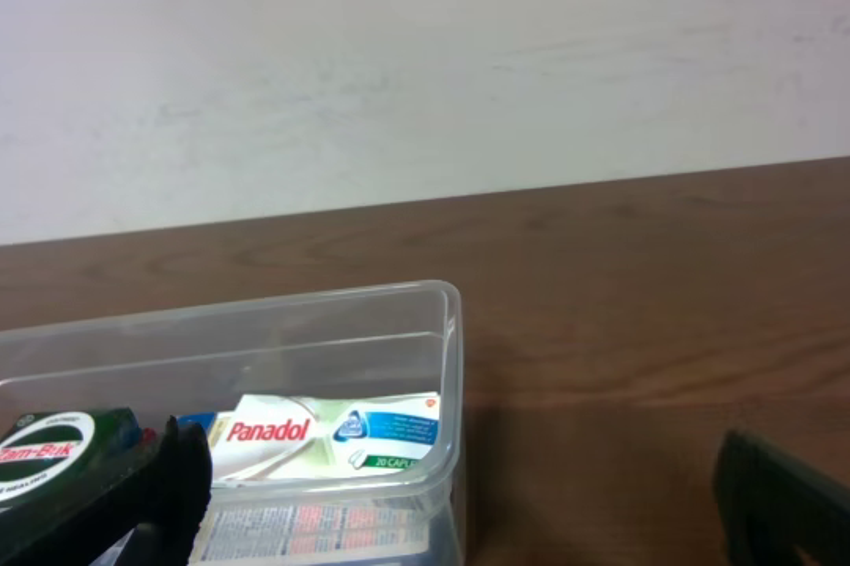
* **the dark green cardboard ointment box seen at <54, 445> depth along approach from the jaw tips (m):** 0.130
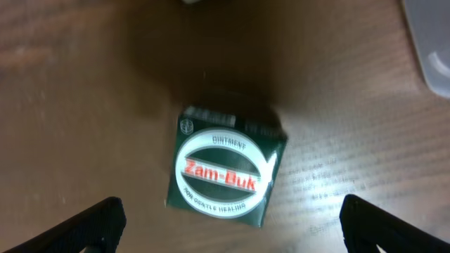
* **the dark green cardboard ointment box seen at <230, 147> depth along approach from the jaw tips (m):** 0.040
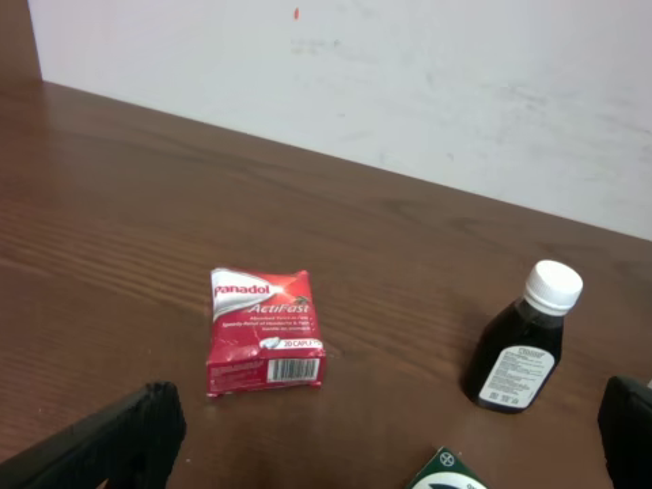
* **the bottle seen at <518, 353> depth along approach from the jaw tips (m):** 0.148
